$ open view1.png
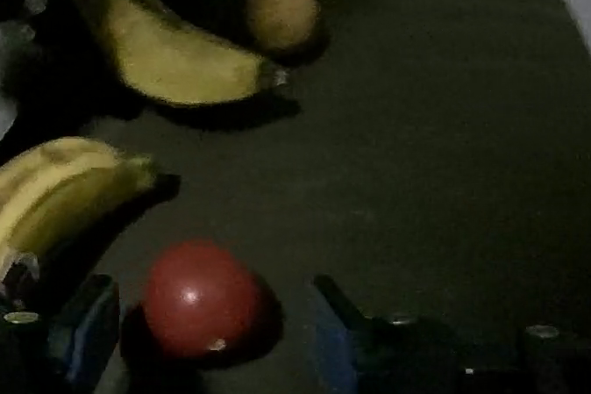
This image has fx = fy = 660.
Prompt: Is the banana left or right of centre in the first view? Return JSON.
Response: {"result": "left"}

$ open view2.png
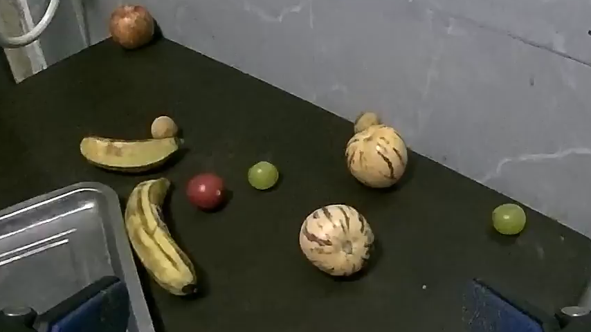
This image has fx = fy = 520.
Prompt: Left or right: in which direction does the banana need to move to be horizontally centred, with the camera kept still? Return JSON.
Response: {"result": "right"}

